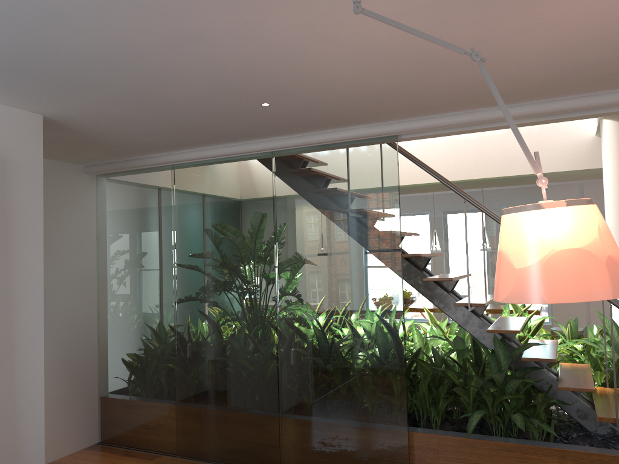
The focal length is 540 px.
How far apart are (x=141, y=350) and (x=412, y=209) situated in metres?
3.18

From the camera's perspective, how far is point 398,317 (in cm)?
341

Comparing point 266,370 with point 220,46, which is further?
point 266,370

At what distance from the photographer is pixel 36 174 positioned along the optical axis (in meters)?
2.93

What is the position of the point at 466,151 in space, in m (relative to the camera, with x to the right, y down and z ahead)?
(1.62, -0.83, 5.53)

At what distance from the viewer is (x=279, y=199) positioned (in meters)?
3.81

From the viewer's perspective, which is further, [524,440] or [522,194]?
[522,194]

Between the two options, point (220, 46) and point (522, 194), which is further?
point (522, 194)

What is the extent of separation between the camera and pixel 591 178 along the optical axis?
18.8 feet

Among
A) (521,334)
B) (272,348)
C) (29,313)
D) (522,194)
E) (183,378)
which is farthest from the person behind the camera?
(522,194)

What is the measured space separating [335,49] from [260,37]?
323mm

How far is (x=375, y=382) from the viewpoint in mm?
3462

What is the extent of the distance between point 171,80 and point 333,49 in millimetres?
794

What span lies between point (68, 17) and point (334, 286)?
2316mm

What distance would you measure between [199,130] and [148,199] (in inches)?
46.8

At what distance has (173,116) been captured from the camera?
3.10m

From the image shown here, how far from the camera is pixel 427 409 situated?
12.1 ft

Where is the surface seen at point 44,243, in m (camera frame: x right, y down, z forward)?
(-2.06, 0.09, 4.16)

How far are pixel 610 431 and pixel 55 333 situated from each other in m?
3.98

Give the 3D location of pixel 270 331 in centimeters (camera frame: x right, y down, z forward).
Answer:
(-28, 71, 381)

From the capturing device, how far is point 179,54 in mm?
2166

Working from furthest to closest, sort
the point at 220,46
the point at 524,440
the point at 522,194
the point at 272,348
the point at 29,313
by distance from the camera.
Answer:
the point at 522,194, the point at 272,348, the point at 524,440, the point at 29,313, the point at 220,46

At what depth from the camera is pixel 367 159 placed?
11.6 ft
